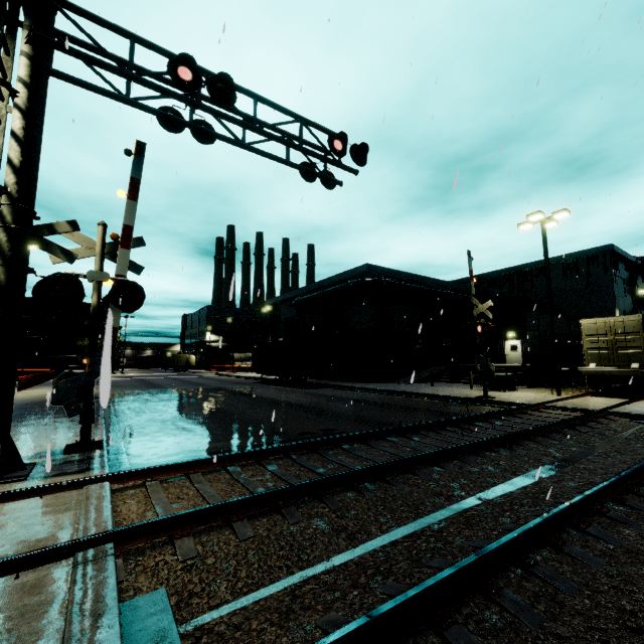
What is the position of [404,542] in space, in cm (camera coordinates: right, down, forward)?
(96, 258, 377)

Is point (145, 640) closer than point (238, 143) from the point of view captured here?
Yes

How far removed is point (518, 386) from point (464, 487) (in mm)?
22059

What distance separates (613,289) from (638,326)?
29549mm

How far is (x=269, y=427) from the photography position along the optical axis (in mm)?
10633

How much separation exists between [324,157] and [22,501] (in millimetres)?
9724

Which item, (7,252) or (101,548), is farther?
(7,252)

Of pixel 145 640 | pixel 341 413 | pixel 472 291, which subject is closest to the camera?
pixel 145 640

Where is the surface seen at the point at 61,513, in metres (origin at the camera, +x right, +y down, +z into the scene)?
(-3.27, 2.41, 4.04)

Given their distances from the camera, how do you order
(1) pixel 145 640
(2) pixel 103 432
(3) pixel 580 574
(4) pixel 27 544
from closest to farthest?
(1) pixel 145 640 < (3) pixel 580 574 < (4) pixel 27 544 < (2) pixel 103 432

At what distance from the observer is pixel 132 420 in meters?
12.0

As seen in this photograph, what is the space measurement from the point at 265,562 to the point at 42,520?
2799mm

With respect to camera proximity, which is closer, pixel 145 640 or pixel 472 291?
pixel 145 640

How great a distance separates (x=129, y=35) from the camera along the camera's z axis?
6.73 metres

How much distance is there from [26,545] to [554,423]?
11.4 metres

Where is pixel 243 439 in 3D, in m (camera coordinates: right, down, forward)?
(-2.21, 3.27, 8.99)

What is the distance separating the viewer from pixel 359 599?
2.76m

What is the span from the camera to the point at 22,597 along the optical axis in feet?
8.55

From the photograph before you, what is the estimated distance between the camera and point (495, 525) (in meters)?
4.02

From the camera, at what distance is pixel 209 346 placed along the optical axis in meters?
72.2

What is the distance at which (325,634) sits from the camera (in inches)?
93.3

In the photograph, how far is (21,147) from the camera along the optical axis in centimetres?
574

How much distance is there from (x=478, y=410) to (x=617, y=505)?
10.0 metres
